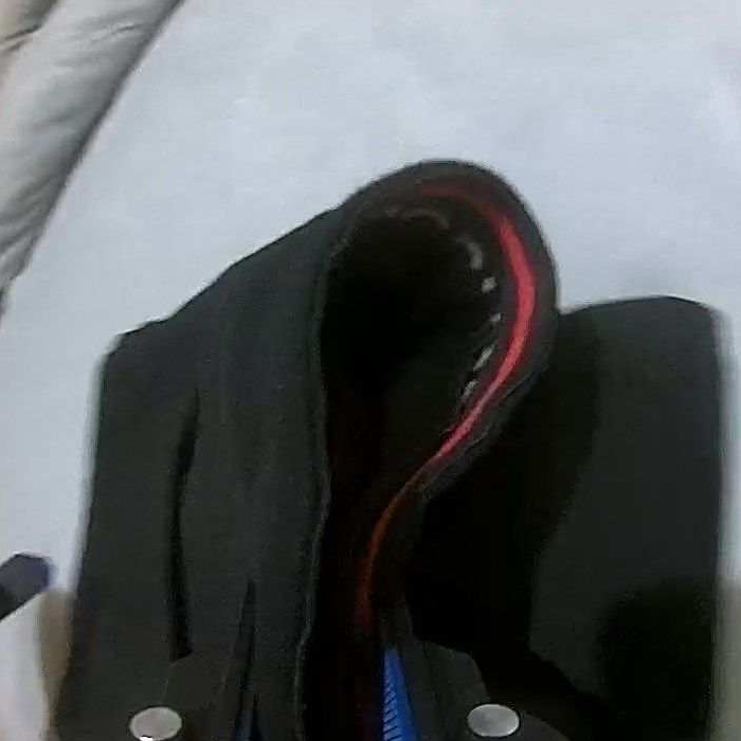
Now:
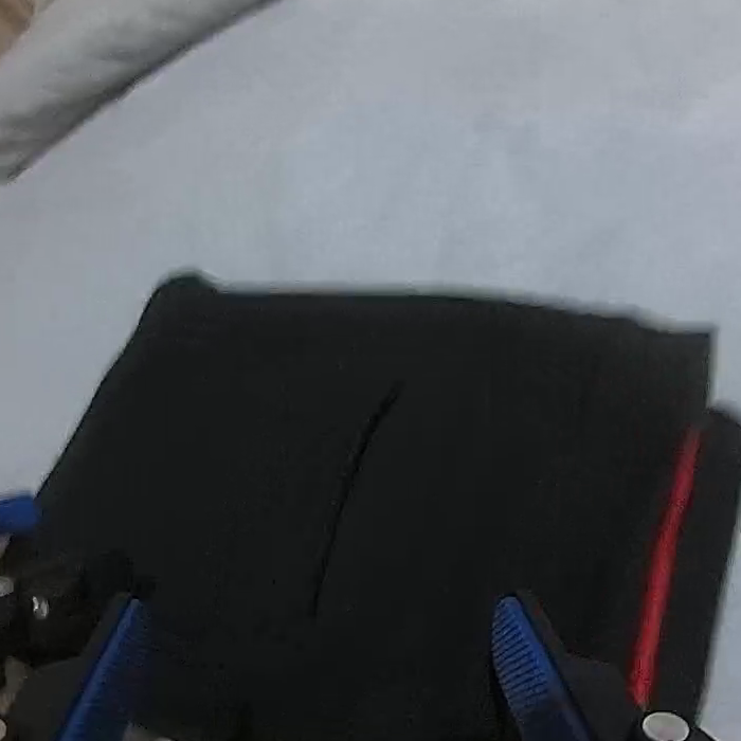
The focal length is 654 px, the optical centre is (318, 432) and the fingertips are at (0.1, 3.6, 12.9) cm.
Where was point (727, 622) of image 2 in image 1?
[738, 590]
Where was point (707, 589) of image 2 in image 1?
[696, 551]
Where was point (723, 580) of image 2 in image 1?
[721, 541]
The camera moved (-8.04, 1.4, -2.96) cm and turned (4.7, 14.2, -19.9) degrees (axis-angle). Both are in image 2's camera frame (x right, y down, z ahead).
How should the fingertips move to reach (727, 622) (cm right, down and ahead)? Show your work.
Match in image 1: (738, 590)
Lens distortion: too large to triangulate
Depth ≈ 17.9 cm
Right of the camera ≈ 13.6 cm
Down from the camera ≈ 6.3 cm
Offset = (right, down, depth) − fingertips = (13.6, 6.3, 17.9) − (0.1, 3.6, 12.9) = (13.5, 2.7, 5.0) cm
Between the fingers? no
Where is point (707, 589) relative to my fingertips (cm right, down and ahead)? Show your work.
Match in image 1: (696, 551)
Lens distortion: too large to triangulate
Depth ≈ 17.3 cm
Right of the camera ≈ 12.1 cm
Down from the camera ≈ 4.9 cm
Offset = (right, down, depth) − fingertips = (12.1, 4.9, 17.3) − (0.1, 3.6, 12.9) = (12.0, 1.3, 4.4) cm
Between the fingers? no
